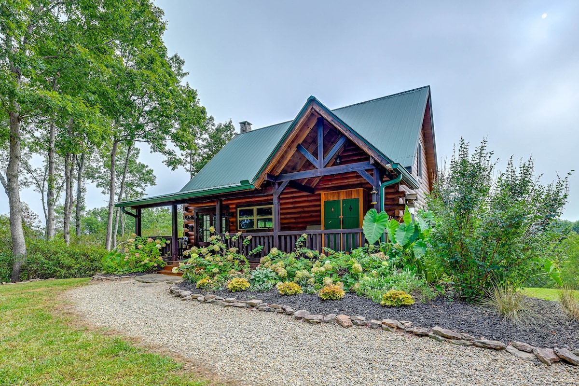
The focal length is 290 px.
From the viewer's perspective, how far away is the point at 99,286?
8102 millimetres

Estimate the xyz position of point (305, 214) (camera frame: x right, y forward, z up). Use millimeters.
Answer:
(581, 10758, -813)

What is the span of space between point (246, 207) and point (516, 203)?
30.8 feet

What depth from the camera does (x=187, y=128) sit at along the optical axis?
1900 cm

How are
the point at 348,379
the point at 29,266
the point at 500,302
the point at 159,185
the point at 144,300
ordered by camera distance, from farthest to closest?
the point at 159,185 > the point at 29,266 > the point at 144,300 > the point at 500,302 > the point at 348,379

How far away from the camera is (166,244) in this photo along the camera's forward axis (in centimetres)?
1136

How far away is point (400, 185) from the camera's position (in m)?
8.42

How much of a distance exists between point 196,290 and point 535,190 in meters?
6.72

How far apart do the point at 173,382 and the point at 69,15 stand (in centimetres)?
1652

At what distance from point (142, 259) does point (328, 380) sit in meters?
9.49

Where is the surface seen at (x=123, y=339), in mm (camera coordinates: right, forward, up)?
(-2117, 3701, -1865)

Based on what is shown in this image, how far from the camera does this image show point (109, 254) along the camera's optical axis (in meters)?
10.9

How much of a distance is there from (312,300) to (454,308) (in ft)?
7.23

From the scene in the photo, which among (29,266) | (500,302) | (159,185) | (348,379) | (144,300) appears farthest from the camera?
(159,185)

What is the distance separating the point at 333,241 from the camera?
7465mm

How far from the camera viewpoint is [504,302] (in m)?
3.96

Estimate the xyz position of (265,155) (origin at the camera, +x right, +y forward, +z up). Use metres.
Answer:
(-1.07, 12.77, 1.64)

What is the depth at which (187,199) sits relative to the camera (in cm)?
1120

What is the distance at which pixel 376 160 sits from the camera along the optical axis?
22.2ft

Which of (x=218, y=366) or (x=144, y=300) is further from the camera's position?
(x=144, y=300)

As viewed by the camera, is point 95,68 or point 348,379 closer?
point 348,379

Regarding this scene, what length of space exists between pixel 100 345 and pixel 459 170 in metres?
5.82

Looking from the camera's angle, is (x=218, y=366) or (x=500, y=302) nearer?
(x=218, y=366)
